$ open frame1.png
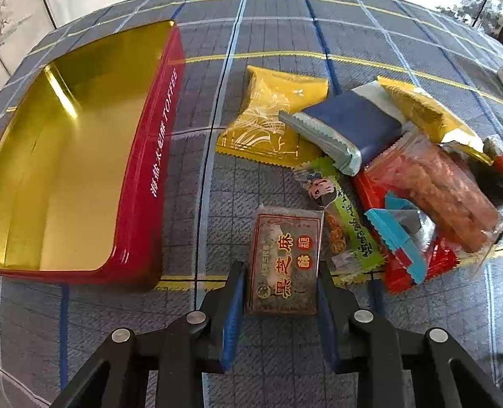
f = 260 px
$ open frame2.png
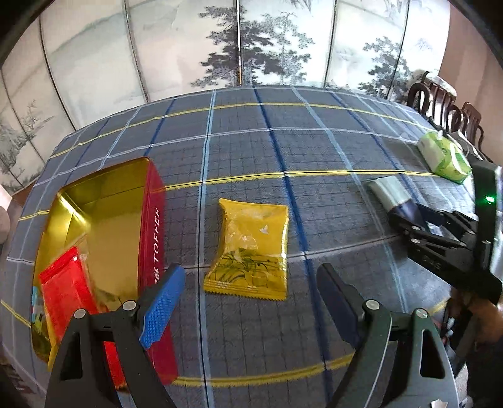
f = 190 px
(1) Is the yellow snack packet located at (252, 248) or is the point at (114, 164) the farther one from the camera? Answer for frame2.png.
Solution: the point at (114, 164)
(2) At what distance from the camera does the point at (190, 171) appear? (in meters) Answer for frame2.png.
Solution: 0.247 metres
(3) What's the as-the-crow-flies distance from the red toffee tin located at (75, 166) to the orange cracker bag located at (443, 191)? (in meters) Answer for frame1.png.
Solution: 0.277 metres
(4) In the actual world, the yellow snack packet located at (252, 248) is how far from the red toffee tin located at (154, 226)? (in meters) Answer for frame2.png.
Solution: 0.095 metres
